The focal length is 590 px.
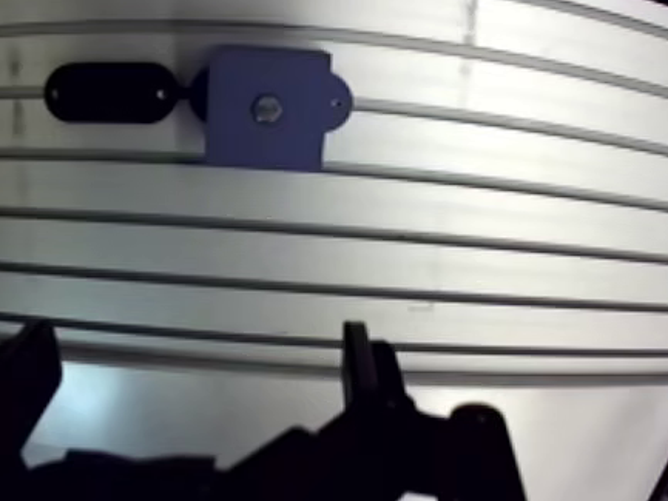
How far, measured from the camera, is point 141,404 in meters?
0.497

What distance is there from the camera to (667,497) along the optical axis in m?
0.581

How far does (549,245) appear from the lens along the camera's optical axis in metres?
0.483

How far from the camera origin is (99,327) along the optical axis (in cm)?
48.2

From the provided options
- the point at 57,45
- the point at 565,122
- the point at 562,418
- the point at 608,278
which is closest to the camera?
the point at 57,45

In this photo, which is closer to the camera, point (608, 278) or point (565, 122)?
point (565, 122)

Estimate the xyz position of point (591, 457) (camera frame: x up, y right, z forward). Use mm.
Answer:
(-216, 275, 556)

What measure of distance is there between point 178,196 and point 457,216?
0.219 m

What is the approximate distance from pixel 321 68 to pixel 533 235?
235 mm

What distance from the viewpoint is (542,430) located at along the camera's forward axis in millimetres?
538

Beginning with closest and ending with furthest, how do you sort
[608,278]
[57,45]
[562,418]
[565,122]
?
[57,45] → [565,122] → [608,278] → [562,418]

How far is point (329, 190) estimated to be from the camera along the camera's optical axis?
0.451 m

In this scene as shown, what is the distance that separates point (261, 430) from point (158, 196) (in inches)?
9.05

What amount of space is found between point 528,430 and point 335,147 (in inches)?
12.96

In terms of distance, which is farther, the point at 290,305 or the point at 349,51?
the point at 290,305

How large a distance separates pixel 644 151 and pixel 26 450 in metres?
0.646

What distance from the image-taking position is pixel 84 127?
0.418 m

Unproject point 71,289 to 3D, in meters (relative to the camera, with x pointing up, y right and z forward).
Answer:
(-0.032, -0.221, 0.465)

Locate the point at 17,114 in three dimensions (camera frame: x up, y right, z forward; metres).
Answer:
(0.109, -0.247, 0.409)

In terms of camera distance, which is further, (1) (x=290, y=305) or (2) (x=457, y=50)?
(1) (x=290, y=305)

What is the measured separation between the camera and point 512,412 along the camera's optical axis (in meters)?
0.525

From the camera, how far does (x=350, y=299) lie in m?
0.483

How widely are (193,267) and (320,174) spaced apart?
12.6 cm
